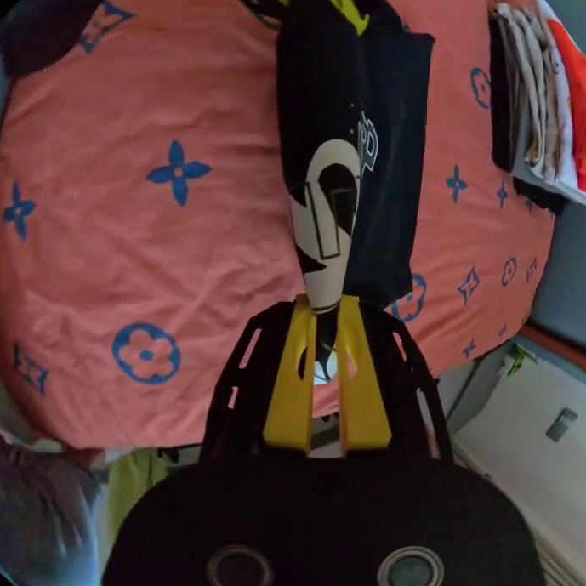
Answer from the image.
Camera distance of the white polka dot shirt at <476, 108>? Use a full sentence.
I can't find the white polka dot shirt in this picture.

